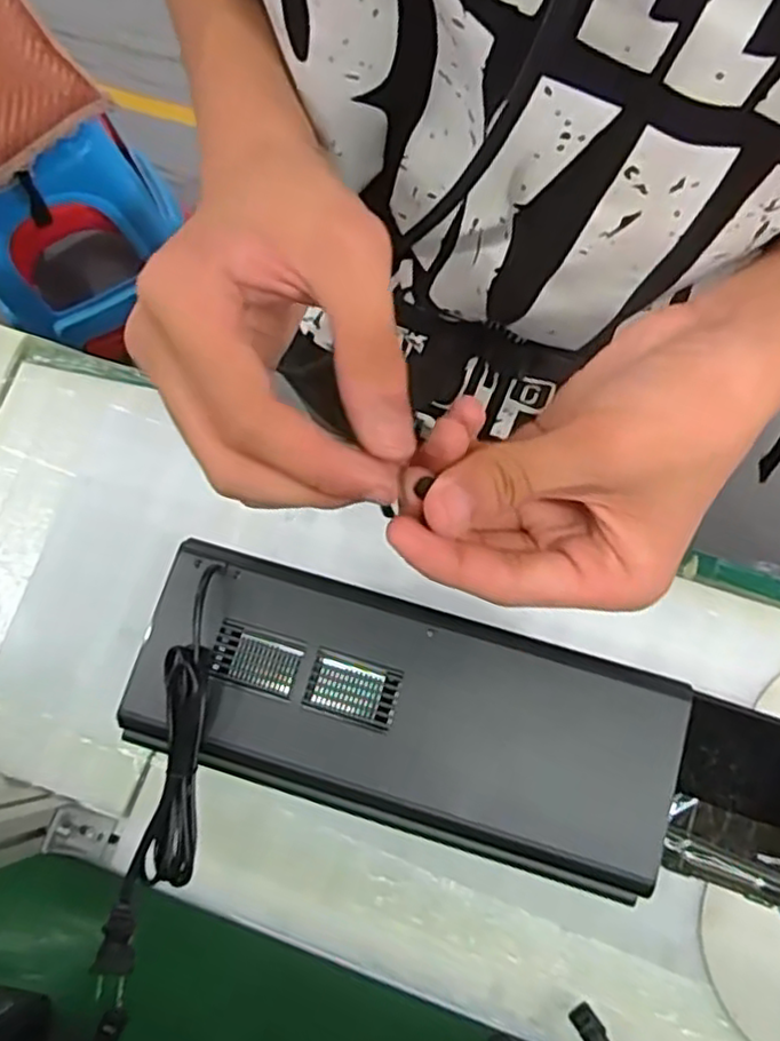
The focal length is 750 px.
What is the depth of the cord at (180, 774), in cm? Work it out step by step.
Endpoints: (222, 567), (112, 1040)
True span ≈ 29.7 cm
Span in pixels = √((222 - 112)² + (1040 - 567)²) = 486 px
Depth = focal length × true span / span in pixels = 750 × 29.7 / 486 = 45.8 cm
